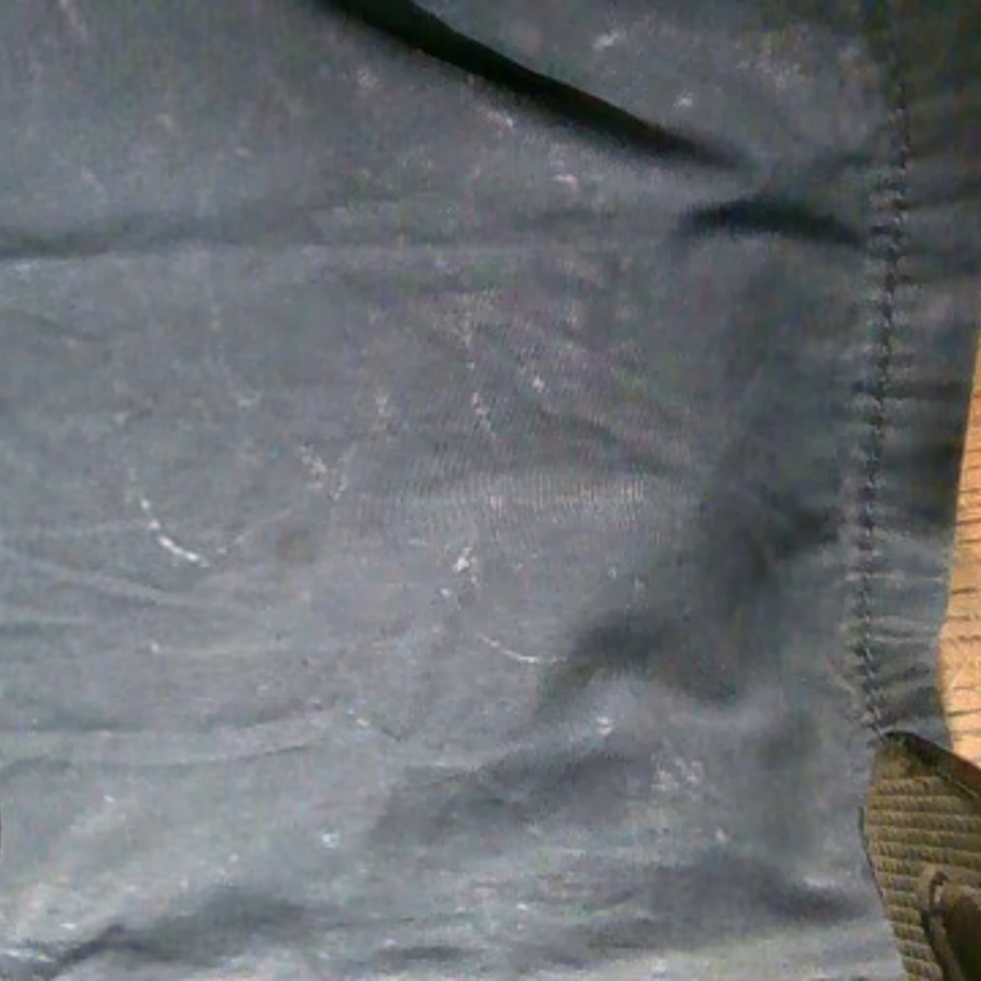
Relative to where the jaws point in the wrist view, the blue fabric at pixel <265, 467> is 0.1in up.
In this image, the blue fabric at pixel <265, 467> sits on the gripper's left.
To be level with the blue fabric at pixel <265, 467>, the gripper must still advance 3.4in.
